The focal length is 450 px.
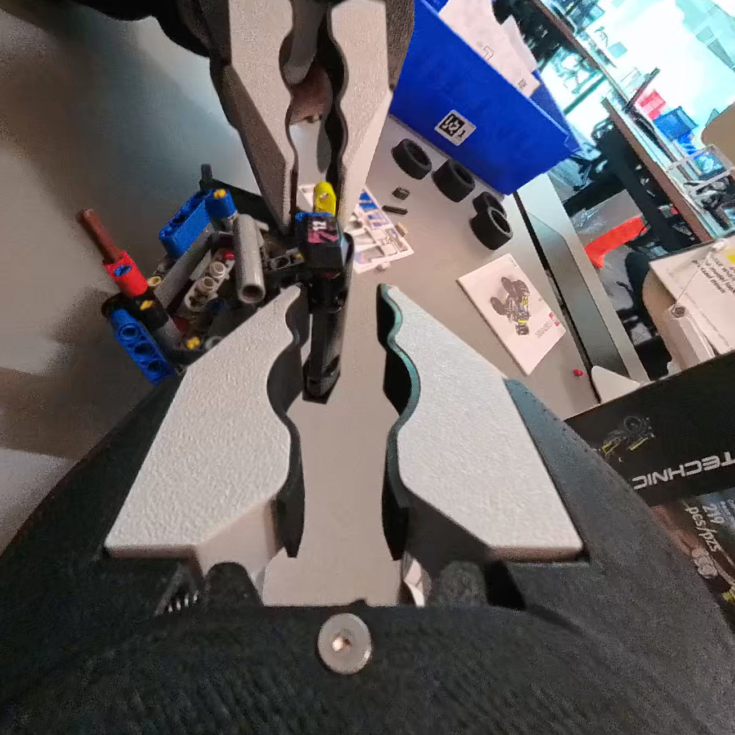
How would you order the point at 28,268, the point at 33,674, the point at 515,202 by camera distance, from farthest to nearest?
the point at 515,202 > the point at 28,268 > the point at 33,674

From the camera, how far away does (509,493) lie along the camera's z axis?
0.07 meters

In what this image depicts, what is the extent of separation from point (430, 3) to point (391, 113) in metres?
0.21

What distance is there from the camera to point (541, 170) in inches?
22.17

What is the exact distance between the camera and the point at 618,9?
4.75 meters

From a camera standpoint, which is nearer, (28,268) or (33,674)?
(33,674)

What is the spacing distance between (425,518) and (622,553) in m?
0.03

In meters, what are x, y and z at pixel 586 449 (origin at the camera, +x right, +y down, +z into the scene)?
(0.038, 0.013, 0.083)

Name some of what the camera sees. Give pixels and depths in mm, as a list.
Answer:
- leaflet (512, 313): 440 mm
- sticker sheet (380, 238): 358 mm

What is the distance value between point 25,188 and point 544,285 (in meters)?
0.50

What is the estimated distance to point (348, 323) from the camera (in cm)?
28.8

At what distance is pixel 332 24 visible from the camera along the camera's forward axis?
0.17 metres

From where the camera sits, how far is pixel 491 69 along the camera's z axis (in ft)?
1.45

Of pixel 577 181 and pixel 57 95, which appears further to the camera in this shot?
pixel 577 181

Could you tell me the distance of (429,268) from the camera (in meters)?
0.39

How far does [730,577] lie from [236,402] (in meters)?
0.31

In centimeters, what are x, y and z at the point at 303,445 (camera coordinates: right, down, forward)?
(-3.2, 3.6, 22.6)

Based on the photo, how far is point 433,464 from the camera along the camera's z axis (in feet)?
0.25
